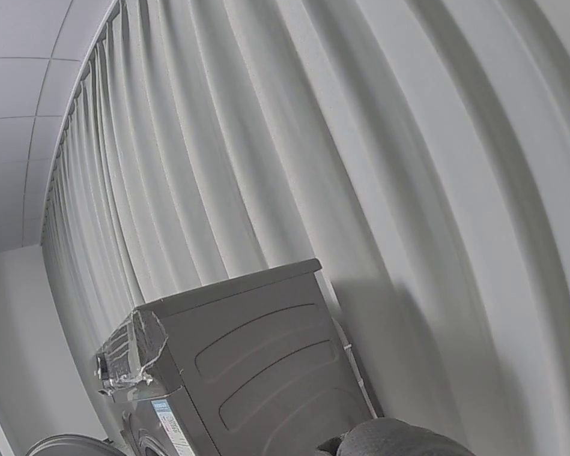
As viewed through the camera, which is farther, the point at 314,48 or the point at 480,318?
the point at 314,48

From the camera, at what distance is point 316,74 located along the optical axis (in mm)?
883

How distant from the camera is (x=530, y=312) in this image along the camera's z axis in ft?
1.586

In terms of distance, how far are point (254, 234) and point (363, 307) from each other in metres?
0.496

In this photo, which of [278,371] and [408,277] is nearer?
[278,371]

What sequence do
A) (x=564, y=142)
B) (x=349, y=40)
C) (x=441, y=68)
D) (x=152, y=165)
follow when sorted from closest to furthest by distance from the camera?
(x=564, y=142), (x=441, y=68), (x=349, y=40), (x=152, y=165)

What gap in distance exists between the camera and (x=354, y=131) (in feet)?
2.474

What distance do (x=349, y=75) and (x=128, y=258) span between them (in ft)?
4.863

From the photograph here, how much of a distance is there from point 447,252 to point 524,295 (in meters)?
0.205

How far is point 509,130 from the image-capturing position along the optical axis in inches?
21.85

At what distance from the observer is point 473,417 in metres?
0.559

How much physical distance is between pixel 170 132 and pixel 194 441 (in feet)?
4.128

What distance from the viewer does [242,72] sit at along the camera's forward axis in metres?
1.104

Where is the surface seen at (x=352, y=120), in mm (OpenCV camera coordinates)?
(151, -263, 743)

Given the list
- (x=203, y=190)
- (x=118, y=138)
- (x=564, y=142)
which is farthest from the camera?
(x=118, y=138)

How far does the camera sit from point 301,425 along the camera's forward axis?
47.7cm

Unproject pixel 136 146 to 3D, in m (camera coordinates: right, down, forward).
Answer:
(-0.717, -0.406, 1.516)

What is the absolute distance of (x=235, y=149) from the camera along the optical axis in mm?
1031

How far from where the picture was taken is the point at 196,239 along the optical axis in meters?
1.248

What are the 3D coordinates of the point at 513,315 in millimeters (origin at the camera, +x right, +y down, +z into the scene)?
(491, 174, 536)

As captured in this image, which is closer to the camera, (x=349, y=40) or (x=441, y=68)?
(x=441, y=68)

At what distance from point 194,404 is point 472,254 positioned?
0.651 metres

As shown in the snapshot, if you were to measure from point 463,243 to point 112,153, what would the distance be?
73.31 inches
